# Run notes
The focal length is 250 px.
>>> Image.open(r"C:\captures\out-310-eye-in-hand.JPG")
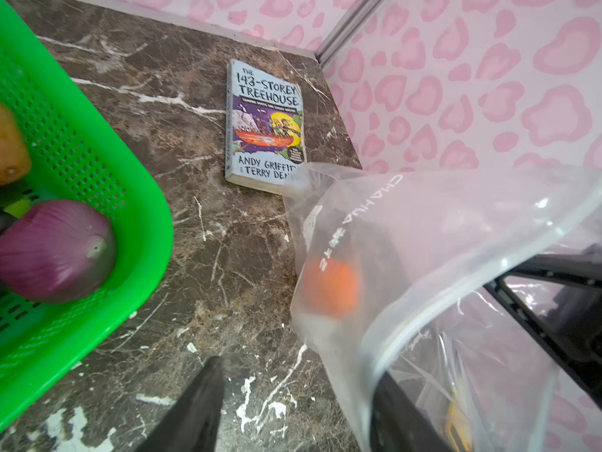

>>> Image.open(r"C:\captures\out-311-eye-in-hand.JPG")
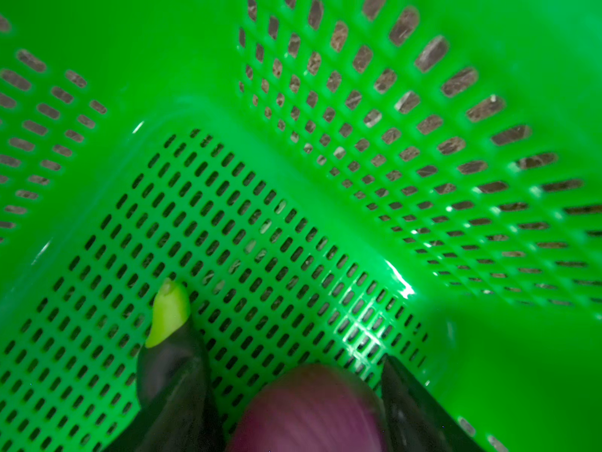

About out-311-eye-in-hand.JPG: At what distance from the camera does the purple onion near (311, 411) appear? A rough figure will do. 0.09 m
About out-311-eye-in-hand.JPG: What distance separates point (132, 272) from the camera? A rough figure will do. 0.12 m
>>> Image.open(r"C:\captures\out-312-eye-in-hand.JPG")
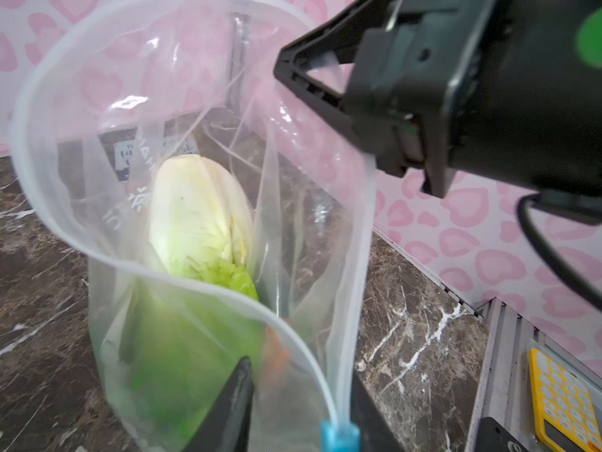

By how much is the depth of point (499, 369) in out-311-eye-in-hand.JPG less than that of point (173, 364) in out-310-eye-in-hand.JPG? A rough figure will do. 0.14 m
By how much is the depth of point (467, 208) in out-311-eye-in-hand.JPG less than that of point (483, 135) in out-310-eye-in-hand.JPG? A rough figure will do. 0.43 m
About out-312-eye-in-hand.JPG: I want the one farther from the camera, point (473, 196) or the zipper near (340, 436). point (473, 196)
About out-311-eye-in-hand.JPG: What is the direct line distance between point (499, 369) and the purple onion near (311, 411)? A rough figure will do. 0.09 m
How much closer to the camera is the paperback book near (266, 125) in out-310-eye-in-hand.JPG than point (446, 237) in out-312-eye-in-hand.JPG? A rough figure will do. 0.11 m
